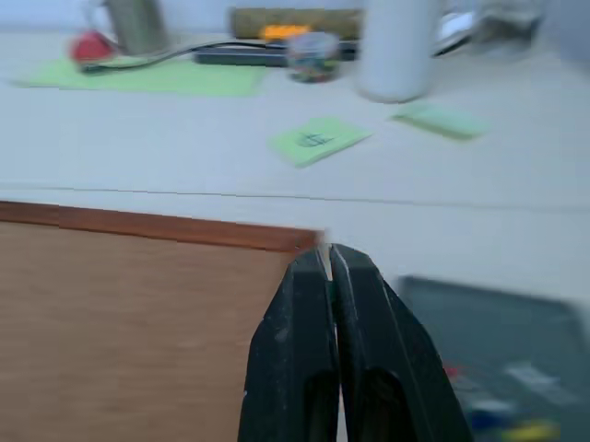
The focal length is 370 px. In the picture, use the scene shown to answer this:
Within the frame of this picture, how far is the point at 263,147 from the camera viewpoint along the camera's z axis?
32.1cm

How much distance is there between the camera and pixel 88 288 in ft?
0.63

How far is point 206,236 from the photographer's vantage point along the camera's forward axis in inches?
8.64

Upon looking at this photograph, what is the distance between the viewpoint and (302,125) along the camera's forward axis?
350mm

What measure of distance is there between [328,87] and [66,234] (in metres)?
0.31

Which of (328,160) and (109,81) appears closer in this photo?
(328,160)

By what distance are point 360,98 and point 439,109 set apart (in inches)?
3.22

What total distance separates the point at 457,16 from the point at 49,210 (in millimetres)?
525

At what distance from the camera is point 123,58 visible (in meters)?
0.49

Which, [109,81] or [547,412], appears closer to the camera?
[547,412]

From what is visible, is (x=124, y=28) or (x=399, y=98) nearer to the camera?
(x=399, y=98)

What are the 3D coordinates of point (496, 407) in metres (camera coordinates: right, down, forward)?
(0.087, 0.078, 0.152)

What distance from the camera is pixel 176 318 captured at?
0.588 feet

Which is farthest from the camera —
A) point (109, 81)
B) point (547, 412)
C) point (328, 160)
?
point (109, 81)

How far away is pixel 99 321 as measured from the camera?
0.18 m

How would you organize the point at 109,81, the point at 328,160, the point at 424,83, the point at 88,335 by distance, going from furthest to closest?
the point at 109,81 > the point at 424,83 > the point at 328,160 > the point at 88,335

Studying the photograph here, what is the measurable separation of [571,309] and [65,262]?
10.80 inches

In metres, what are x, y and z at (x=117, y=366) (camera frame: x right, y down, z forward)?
(-0.077, 0.065, 0.161)

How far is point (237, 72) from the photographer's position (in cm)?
45.3

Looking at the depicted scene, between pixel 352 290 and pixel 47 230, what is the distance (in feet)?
0.75

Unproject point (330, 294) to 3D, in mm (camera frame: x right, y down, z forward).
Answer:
(9, 15, 78)

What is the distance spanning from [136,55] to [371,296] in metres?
0.54

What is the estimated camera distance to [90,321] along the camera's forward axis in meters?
0.18
